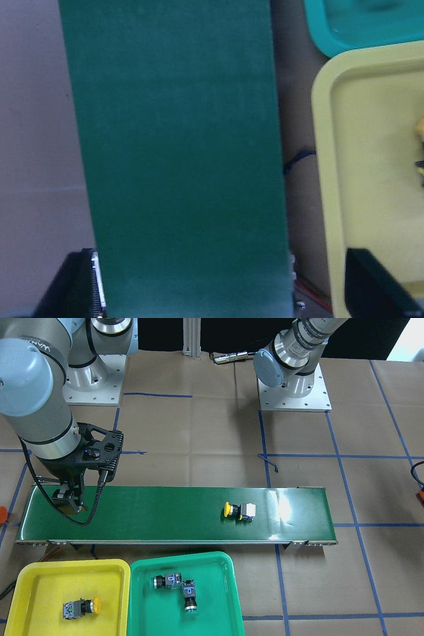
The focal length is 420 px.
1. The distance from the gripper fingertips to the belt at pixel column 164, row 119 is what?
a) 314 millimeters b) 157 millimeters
b
